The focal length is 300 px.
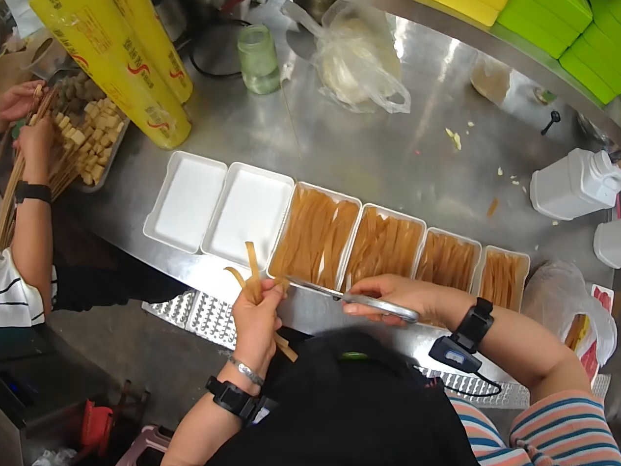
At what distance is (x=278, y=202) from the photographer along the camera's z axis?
0.51 m

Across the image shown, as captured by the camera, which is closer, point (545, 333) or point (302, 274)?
point (545, 333)

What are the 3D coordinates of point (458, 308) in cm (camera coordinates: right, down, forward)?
(18.2, 9.6, 33.5)

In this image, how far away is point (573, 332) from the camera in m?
0.45

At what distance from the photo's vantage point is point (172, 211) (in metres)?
0.50

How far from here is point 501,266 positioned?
0.50 metres

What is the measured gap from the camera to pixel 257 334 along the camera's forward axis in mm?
392

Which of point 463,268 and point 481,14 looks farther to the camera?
point 463,268

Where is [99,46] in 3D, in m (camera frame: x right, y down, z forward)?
(-0.258, -0.218, 0.243)

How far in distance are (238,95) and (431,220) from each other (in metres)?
0.45

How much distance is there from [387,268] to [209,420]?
0.36m

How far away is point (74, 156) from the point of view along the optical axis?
1.518 ft

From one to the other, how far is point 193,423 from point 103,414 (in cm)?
93.7

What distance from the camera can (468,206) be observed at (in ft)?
1.75

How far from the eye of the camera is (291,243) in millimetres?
492

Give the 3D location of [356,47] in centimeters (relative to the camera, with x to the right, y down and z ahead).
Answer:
(7.5, -30.5, 42.8)

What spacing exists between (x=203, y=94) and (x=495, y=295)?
71.6 centimetres

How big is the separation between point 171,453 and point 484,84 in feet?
2.80

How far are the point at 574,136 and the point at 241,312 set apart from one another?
913 millimetres

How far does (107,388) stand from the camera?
1.03 meters
